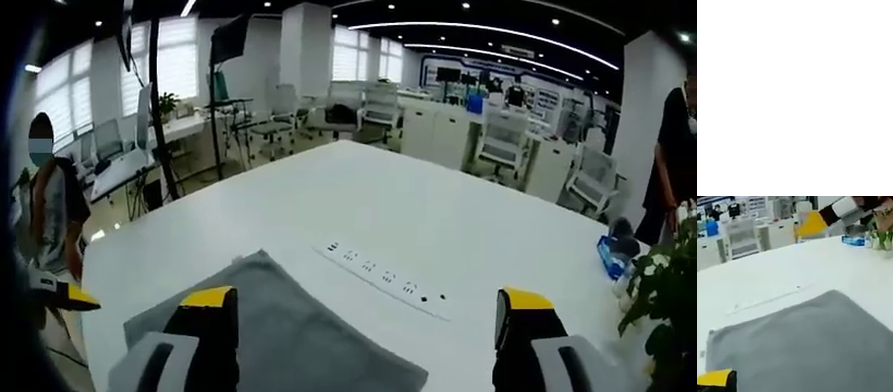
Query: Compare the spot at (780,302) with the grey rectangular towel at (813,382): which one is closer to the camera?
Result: the grey rectangular towel at (813,382)
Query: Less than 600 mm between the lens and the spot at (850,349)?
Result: yes
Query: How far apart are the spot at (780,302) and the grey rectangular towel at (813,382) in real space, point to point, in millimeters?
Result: 278 mm
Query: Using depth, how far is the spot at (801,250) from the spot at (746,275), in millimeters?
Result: 371 mm
